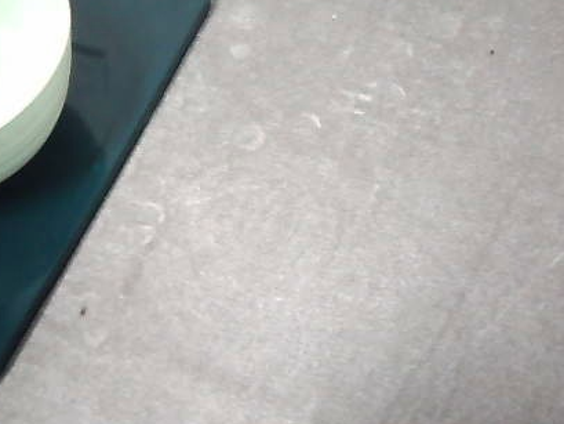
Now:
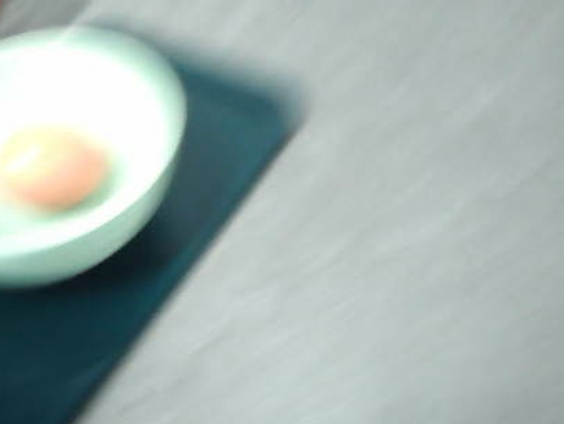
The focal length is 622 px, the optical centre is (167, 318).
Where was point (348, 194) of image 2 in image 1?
[277, 69]
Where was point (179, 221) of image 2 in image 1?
[105, 118]
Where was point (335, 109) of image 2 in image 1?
out of view
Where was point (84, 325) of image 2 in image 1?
[19, 239]
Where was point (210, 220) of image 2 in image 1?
[137, 113]
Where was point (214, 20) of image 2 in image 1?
out of view
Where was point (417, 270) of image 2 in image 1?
[352, 140]
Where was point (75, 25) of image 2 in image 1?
out of view
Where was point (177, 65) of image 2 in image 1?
out of view
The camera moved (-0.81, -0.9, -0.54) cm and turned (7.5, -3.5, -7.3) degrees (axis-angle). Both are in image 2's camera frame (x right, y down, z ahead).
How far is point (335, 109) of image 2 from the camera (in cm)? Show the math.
Match in image 1: out of view, so can't triangulate
Estimated depth: about 38.1 cm
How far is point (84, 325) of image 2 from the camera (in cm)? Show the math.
Match in image 1: (19, 239)
Lens distortion: small
Corrected for the turn = (19, 239) rotated by (-7.5, 3.5, 7.3) degrees = (66, 306)
Parallax in y = 306 - 325 = -19 px
Pixels from centre = 306 - 318 = -12 px
Depth = (focal length * move down - pixels from centre * move ahead) / parallax = (622 * (-0.9) - (-12) * (-0.54)) / (-19) = (-559.8 - 6.48) / (-19) = -566.28 / (-19) = 29.8 cm
